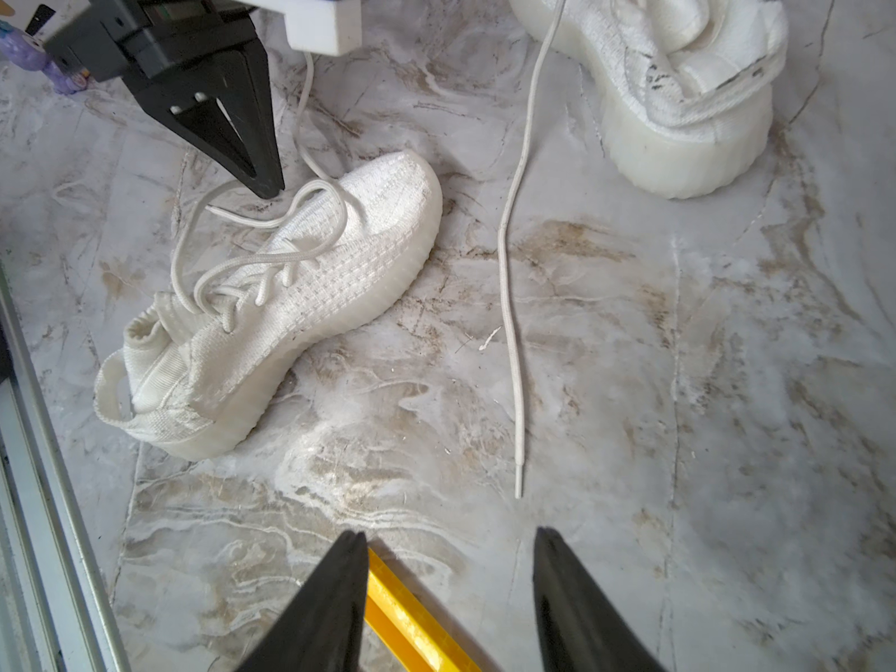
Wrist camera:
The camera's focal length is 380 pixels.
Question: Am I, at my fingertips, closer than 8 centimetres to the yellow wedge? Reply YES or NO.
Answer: NO

